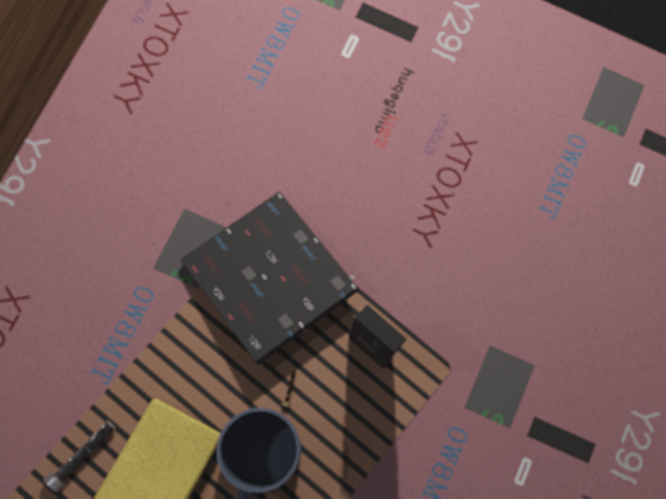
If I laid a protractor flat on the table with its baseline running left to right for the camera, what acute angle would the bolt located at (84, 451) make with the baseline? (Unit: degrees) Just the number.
46
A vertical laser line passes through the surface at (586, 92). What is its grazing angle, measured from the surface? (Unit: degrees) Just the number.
90
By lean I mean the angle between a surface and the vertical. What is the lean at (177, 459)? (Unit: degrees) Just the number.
90
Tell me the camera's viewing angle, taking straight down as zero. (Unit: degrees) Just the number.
13
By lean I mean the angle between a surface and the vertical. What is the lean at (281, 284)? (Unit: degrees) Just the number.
79
